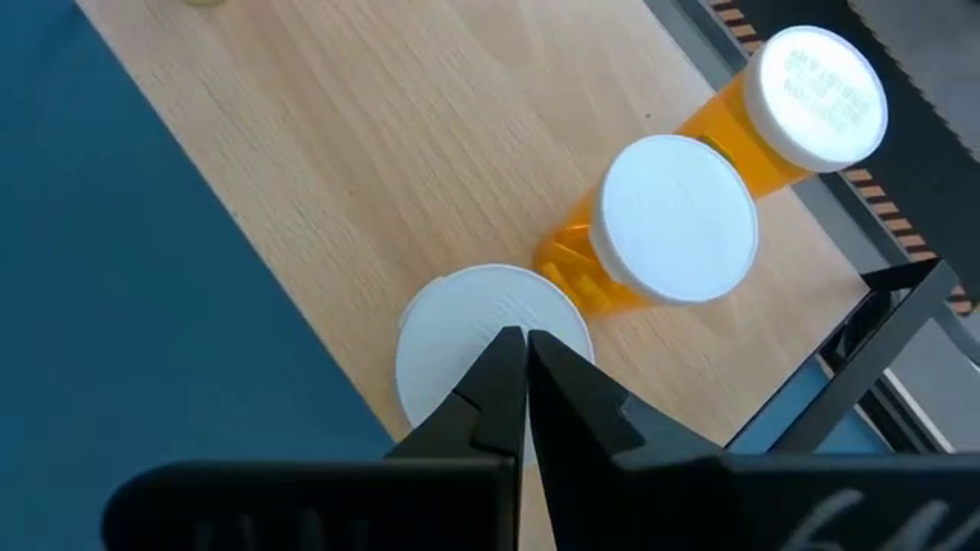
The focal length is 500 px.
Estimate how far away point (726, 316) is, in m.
0.199
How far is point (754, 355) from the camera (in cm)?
19.8
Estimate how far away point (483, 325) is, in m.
0.112
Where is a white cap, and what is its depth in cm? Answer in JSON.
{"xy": [815, 92], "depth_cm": 14.4}
